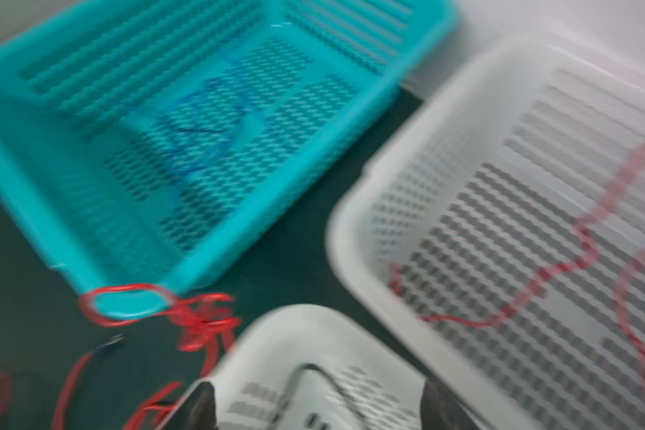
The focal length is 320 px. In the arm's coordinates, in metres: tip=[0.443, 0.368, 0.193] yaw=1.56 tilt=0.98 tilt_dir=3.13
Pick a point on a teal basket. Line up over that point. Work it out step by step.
Teal basket: pixel (150, 123)
Going straight down, the gripper lands at: (313, 405)
Offset right in the picture ~ -0.183 m
Offset up in the picture ~ 0.260 m
Picture right, in the arm's axes = (cos(yaw), sin(yaw)) = (cos(1.56), sin(1.56)) = (0.011, 1.000)
Picture up, in the arm's axes = (-sin(yaw), cos(yaw)) = (-1.000, 0.011)
Move = offset right * picture right + offset up * picture up = -0.183 * (0.011, 1.000) + 0.260 * (-1.000, 0.011) = (-0.262, -0.180) m
Goal = tip + move = (0.443, 0.368) + (-0.262, -0.180) = (0.181, 0.188) m
Distance to move = sqrt((-0.262)**2 + (-0.180)**2) = 0.318 m
Already lined up (within 0.02 m)? 0.318 >= 0.02, so no
